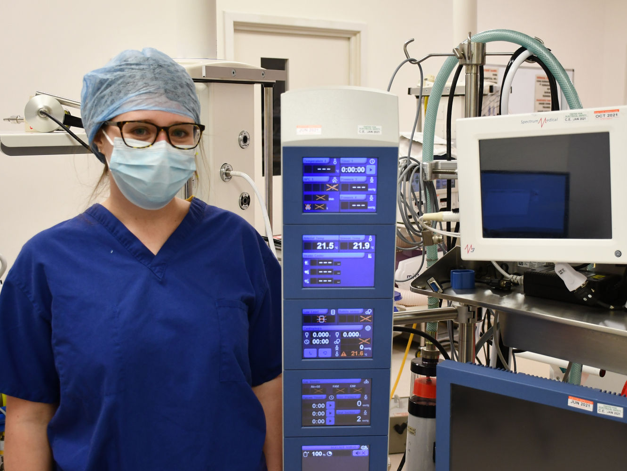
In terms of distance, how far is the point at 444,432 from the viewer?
4.47 feet

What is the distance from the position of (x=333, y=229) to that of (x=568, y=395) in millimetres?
609

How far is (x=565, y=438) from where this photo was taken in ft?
3.99

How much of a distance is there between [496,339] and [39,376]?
1.24 metres

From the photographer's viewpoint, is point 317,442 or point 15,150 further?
point 15,150

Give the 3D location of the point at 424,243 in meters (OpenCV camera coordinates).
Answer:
(0.31, 0.02, 1.61)

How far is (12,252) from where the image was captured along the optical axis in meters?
3.45

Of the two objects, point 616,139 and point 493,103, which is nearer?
point 616,139

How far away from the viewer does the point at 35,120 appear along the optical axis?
1507 mm

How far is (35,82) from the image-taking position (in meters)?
3.35

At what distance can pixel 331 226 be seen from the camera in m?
1.06

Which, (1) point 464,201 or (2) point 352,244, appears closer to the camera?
(2) point 352,244

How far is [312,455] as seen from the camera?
1130mm

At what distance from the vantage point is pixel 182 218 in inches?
44.9

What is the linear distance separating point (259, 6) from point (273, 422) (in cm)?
332

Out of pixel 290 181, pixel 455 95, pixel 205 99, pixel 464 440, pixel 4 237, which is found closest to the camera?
pixel 290 181

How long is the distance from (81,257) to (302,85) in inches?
138

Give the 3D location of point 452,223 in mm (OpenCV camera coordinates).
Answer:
(480, -43, 1977)

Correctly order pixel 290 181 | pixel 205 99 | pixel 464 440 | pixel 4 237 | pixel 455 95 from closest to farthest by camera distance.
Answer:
pixel 290 181, pixel 464 440, pixel 205 99, pixel 455 95, pixel 4 237

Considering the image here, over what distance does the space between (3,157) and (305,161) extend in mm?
2898

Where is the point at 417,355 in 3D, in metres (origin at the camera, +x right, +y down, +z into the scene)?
(0.34, 0.39, 1.88)

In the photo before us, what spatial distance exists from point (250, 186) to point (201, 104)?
30cm

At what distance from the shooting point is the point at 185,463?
1.05m
